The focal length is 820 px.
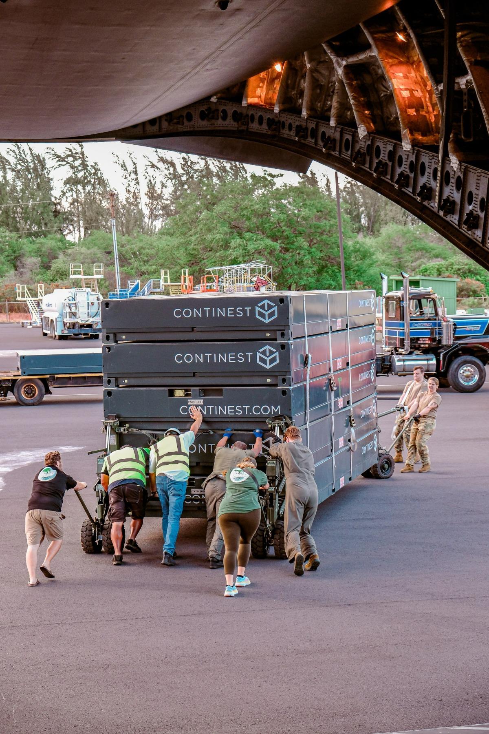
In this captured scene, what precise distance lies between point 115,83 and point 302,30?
516 centimetres

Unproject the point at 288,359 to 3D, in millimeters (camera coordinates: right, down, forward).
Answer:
(526, -86, 9844)

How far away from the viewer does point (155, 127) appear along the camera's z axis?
28828 mm

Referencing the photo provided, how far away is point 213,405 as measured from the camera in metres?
10.1

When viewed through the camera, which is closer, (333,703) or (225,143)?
(333,703)

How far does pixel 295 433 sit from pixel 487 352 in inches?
665

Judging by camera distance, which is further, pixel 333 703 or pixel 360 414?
pixel 360 414

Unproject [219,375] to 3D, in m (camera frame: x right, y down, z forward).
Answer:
(-0.32, 0.11, 10.17)

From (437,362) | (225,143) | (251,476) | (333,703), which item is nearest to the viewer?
(333,703)

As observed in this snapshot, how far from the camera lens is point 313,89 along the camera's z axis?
2434 cm

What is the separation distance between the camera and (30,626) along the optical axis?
7.45 meters

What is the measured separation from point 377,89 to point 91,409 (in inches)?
464

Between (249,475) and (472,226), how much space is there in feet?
40.0

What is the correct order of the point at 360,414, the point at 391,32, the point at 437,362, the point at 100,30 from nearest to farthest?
the point at 360,414 < the point at 100,30 < the point at 391,32 < the point at 437,362

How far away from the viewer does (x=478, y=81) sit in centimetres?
1728

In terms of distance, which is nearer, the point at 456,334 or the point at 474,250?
the point at 474,250

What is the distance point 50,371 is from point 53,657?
17194 millimetres

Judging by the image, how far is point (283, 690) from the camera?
233 inches

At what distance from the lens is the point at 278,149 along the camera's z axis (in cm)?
2927

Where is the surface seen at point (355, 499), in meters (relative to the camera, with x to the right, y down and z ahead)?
(1.69, 2.02, 12.51)

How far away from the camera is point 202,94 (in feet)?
81.7

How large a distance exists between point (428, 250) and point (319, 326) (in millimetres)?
71895

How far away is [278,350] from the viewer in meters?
9.87
